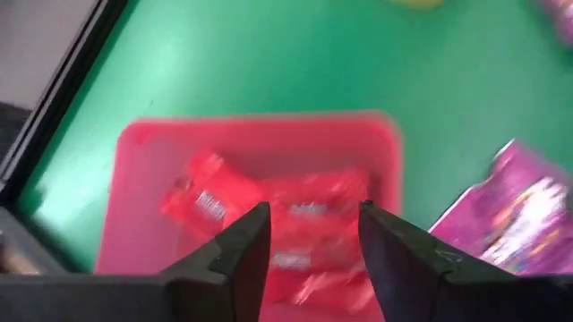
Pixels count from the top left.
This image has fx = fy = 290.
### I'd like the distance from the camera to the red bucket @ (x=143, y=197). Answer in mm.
213 mm

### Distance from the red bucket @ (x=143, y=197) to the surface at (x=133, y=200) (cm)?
0.7 cm

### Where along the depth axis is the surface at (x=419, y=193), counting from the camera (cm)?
20.2 cm

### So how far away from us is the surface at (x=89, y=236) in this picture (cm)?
28.1 cm

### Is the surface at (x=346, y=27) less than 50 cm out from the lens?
Yes

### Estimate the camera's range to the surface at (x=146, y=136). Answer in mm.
203 mm

